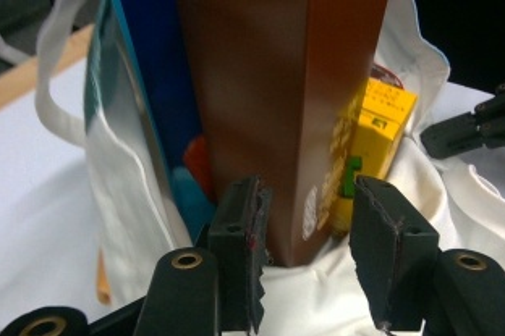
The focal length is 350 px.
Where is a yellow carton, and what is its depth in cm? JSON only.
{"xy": [387, 100], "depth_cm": 18.4}
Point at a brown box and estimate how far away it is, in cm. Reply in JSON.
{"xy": [280, 52], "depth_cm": 10.9}
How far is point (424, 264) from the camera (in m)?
0.075
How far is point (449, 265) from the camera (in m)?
0.069
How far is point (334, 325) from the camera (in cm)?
19.0
